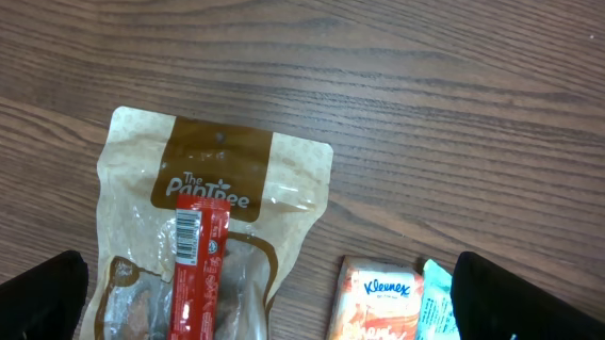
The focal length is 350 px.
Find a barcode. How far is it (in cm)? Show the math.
Position in the image: (186, 216)
Edge pixels: (188, 210), (188, 264)
Apparent span = 264 - 210 = 54 px
Real span: about 3.3 cm
Depth = focal length * real span / apparent span = 350 * 3.3 / 54 = 21.4 cm
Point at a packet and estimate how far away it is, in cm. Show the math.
Position in the image: (376, 309)
Edge pixels: (335, 296), (419, 312)
Apparent span = sqrt((419 - 335)^2 + (312 - 296)^2) = 86 px
Real span: about 5.5 cm
Depth = focal length * real span / apparent span = 350 * 5.5 / 86 = 22.4 cm
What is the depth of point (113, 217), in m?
0.227
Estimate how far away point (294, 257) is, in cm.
24.0
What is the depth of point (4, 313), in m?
0.063
